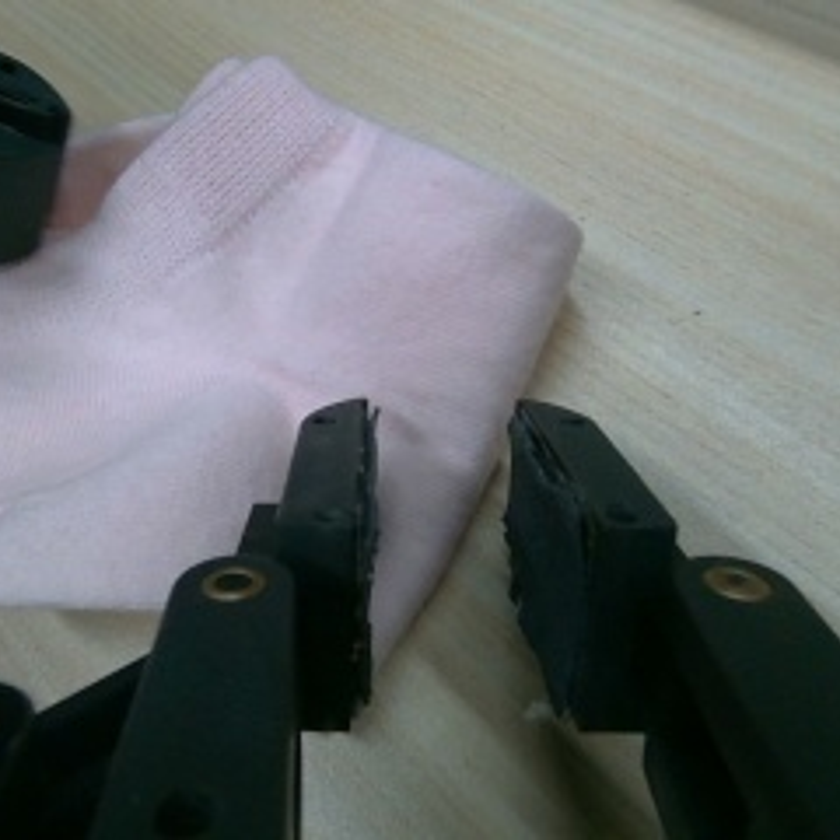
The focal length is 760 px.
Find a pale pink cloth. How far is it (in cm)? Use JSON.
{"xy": [288, 267], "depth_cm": 11.0}
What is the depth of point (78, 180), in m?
0.126
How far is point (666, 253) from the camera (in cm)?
12.4
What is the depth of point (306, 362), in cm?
10.7
